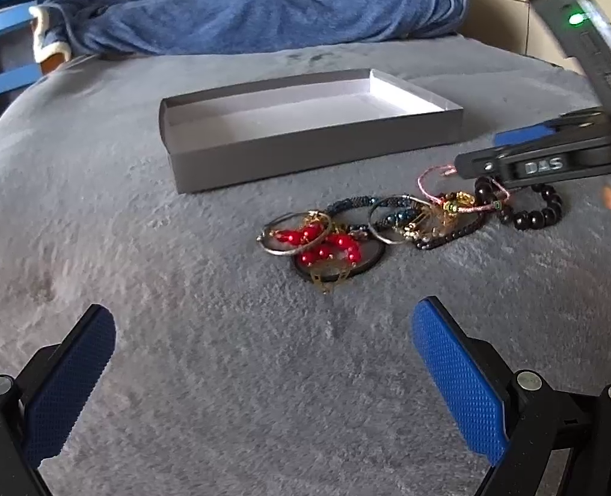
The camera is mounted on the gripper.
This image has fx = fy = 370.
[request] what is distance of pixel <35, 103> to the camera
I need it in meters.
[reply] Estimated at 0.488 metres.
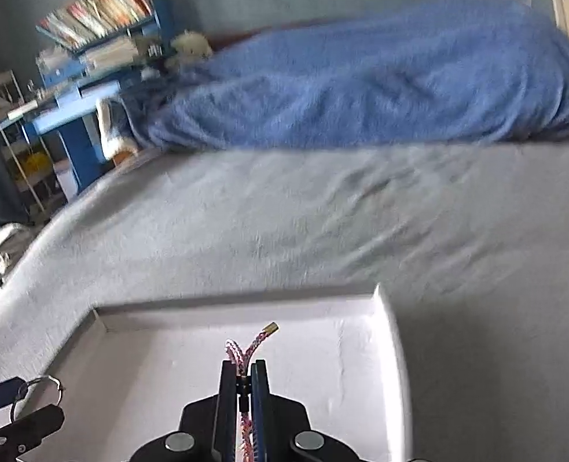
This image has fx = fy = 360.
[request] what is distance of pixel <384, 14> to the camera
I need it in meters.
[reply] Estimated at 0.986 metres.
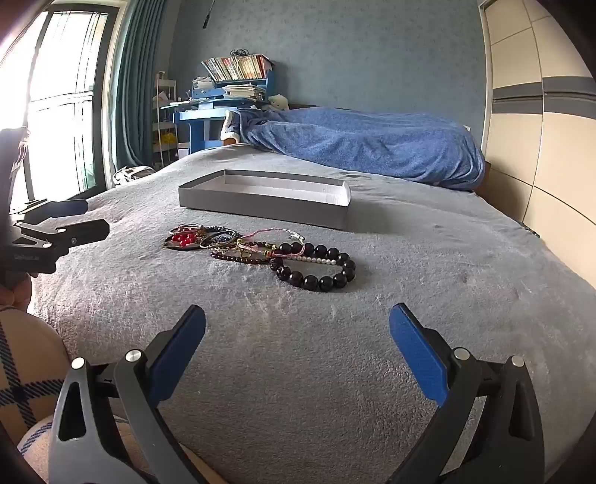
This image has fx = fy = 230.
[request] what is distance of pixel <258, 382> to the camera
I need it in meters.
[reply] Estimated at 0.118 metres.
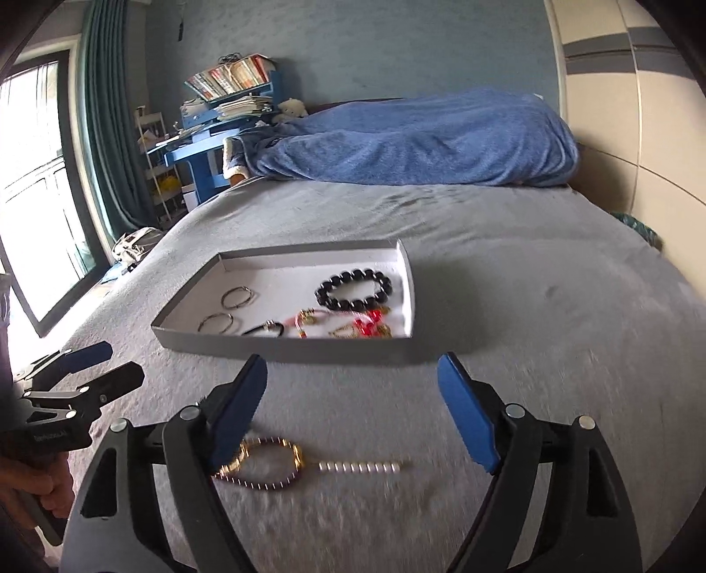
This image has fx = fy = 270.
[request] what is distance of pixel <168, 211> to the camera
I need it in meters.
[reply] Estimated at 1.765 metres.
